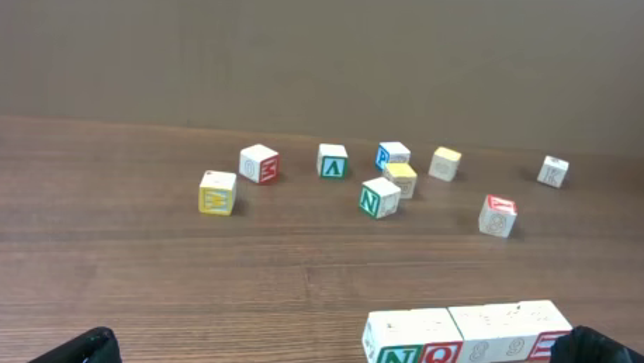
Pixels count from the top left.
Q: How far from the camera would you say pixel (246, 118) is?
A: 613 millimetres
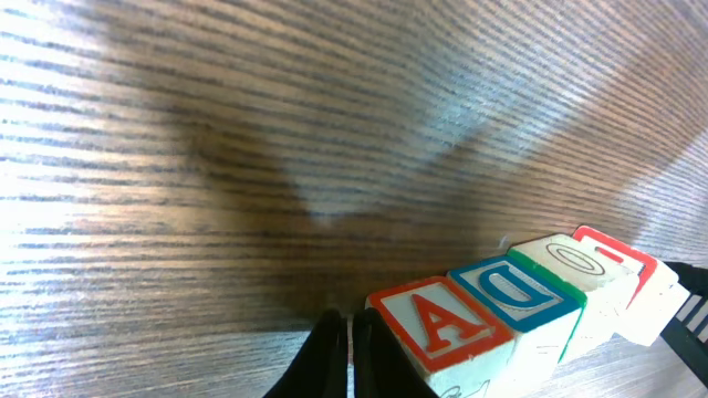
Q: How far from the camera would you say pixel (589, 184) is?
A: 139 millimetres
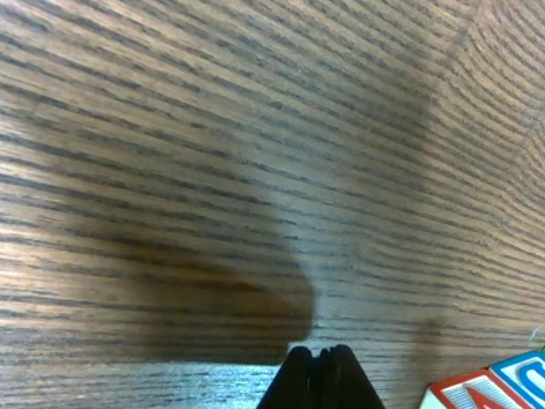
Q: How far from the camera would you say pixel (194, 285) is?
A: 82 millimetres
